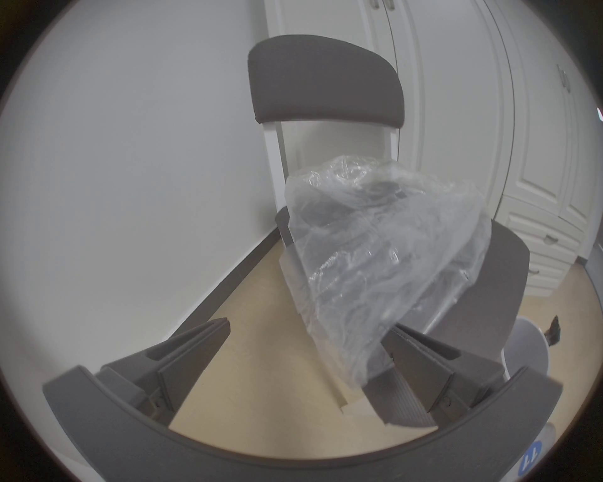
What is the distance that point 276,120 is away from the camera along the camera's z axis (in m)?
0.263

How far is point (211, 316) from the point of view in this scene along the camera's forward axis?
596 millimetres

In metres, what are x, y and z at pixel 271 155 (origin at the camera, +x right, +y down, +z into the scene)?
(-0.060, -0.173, 0.302)

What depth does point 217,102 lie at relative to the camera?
0.463 m

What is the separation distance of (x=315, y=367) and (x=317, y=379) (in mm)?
38

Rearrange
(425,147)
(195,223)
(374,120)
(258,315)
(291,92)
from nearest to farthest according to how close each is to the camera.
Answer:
(291,92) < (374,120) < (425,147) < (195,223) < (258,315)

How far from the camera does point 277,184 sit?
32.7 centimetres

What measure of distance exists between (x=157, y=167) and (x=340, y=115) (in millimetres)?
506

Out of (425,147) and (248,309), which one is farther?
(248,309)

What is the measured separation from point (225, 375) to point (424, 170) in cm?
91.0

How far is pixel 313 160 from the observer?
549 millimetres

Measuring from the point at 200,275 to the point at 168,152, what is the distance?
43.9cm

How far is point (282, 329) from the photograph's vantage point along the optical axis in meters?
0.546

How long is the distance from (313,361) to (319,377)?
0.053 meters

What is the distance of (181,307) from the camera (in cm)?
47.7

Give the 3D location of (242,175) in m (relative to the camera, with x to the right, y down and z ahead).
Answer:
(-0.264, -0.300, 0.678)

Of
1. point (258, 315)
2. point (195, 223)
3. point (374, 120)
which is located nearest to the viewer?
point (374, 120)

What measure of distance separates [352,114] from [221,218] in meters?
0.570

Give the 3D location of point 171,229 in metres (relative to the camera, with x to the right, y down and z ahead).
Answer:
(-0.409, -0.040, 0.429)

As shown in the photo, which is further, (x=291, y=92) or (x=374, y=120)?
(x=374, y=120)

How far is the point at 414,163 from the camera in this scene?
414mm

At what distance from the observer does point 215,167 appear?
0.540 metres

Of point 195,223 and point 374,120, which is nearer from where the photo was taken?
point 374,120
